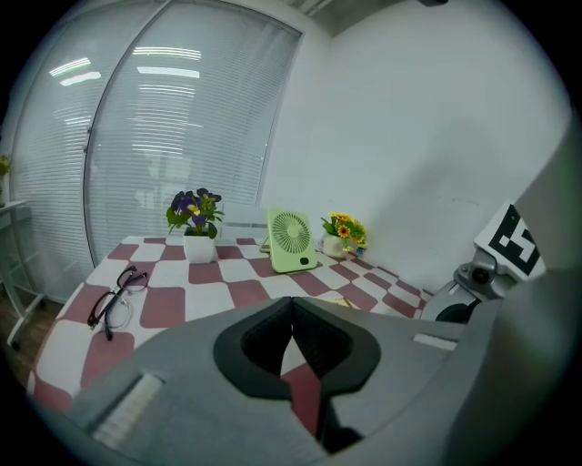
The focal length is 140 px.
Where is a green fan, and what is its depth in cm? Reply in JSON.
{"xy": [290, 240], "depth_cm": 34.2}
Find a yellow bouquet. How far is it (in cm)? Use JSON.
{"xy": [343, 232], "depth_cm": 39.0}
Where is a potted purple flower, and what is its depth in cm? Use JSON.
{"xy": [195, 223], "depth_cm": 22.4}
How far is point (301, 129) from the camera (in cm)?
81.3
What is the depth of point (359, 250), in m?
0.474
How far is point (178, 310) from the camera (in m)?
0.143
